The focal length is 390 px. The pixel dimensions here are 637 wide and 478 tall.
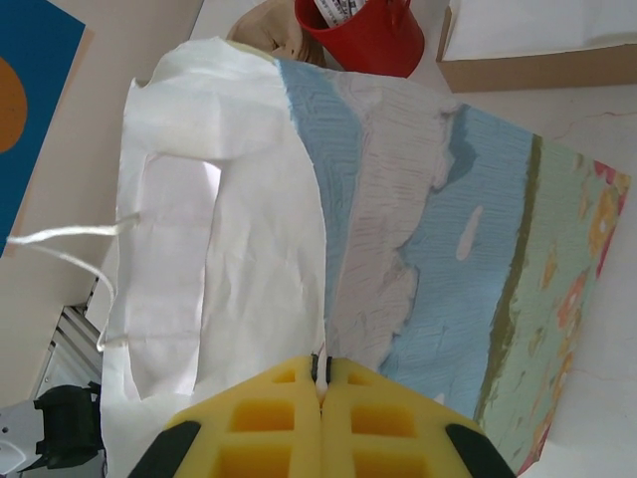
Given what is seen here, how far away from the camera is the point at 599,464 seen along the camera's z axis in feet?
0.923

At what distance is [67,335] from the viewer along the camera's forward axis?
2.380ft

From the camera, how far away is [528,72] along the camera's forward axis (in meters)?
0.337

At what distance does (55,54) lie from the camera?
2.051ft

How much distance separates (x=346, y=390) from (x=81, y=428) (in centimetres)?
47.9

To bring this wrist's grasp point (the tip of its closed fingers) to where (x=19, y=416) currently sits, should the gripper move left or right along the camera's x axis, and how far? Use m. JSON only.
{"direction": "left", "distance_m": 0.324}

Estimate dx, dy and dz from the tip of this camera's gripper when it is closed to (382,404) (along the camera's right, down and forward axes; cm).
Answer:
(1.1, -0.4, -2.3)

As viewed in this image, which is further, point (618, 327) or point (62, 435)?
point (62, 435)

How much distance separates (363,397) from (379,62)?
39.6 cm

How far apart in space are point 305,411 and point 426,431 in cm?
2.0

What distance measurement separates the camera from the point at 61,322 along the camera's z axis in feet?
2.449

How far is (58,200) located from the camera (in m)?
0.689

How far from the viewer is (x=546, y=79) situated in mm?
339

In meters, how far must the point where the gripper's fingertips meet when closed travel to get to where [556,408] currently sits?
0.294

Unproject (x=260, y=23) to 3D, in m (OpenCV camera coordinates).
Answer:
(-0.065, -0.251, 0.452)

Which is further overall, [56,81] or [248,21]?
[56,81]

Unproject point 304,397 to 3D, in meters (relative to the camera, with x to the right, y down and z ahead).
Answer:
(-0.002, 0.029, 0.071)

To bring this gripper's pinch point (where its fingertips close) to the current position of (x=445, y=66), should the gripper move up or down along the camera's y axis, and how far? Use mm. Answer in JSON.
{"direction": "up", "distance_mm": 194}

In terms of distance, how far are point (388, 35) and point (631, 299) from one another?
306 mm

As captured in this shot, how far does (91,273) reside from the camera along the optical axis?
76.9 centimetres

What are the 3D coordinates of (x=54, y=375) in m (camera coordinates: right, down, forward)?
(-0.488, 0.254, 0.720)

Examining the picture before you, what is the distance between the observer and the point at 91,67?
67.0cm

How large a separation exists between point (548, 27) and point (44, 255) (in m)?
0.804

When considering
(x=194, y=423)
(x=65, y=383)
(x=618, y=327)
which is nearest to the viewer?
(x=194, y=423)

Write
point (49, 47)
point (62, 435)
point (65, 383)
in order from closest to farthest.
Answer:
point (62, 435) < point (49, 47) < point (65, 383)

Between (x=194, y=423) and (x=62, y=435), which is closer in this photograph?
(x=194, y=423)

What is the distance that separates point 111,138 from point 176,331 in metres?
0.656
